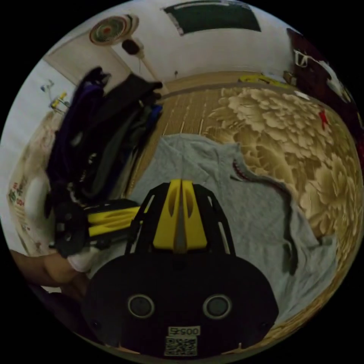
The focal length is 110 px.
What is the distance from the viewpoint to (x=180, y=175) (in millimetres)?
270

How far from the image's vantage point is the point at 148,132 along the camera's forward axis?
395 millimetres
